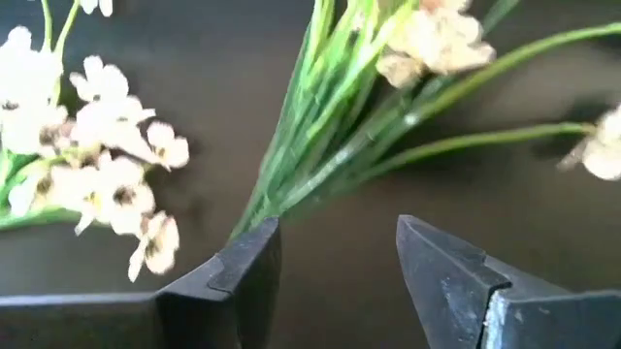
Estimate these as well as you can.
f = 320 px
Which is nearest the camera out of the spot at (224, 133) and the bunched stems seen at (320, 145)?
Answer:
the bunched stems seen at (320, 145)
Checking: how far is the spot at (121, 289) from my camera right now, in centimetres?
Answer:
23 centimetres
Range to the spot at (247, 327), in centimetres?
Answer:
7 centimetres
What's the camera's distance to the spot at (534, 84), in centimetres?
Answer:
13 centimetres
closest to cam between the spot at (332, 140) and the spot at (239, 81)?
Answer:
the spot at (332, 140)
